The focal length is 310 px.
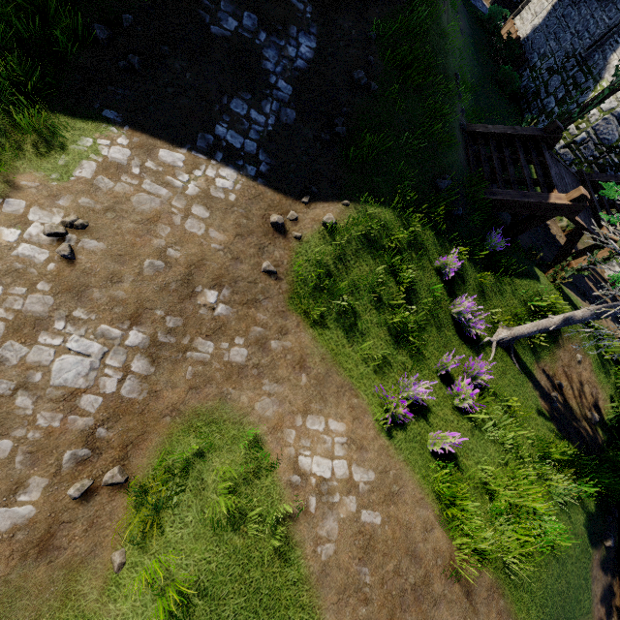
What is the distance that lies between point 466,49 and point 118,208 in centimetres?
2130

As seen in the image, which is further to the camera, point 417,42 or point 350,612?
point 417,42

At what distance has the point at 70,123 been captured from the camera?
5145 millimetres

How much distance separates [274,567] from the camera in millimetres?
4031

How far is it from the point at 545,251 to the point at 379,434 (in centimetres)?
1251

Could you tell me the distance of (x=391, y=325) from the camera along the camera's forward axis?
6.67 m

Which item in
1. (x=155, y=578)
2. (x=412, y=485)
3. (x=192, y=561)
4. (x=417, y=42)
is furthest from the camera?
(x=417, y=42)

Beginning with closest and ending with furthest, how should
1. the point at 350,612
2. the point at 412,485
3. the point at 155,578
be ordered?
1. the point at 155,578
2. the point at 350,612
3. the point at 412,485

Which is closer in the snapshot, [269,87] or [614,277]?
[614,277]

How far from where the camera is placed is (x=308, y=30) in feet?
22.5

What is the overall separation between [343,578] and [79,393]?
431 cm

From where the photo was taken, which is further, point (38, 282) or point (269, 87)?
point (269, 87)

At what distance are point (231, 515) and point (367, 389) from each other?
310 cm

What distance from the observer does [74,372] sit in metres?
4.11

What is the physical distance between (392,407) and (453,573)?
8.15ft

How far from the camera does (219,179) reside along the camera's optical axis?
5832mm

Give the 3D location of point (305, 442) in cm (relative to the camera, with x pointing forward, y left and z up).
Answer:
(497, 7, -212)

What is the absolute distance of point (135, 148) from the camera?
533 cm

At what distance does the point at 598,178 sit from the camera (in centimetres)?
1125

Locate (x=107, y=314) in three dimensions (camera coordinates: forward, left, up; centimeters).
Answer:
(446, 292, -6)

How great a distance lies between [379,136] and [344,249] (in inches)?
116

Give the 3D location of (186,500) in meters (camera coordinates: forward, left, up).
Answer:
(4.11, 1.64, -2.53)

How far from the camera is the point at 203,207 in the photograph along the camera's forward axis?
5.54m
